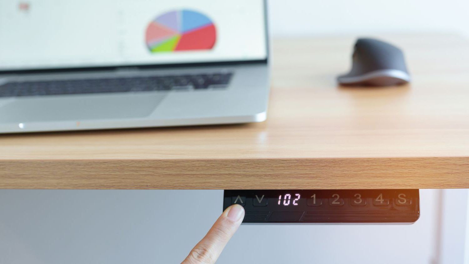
The longest measurement of the black control panel at [326, 206] is around 6.8 inches.
The actual distance between the computer mouse at [375, 64] and the black control panel at [326, 206] is close to 7.1 inches.
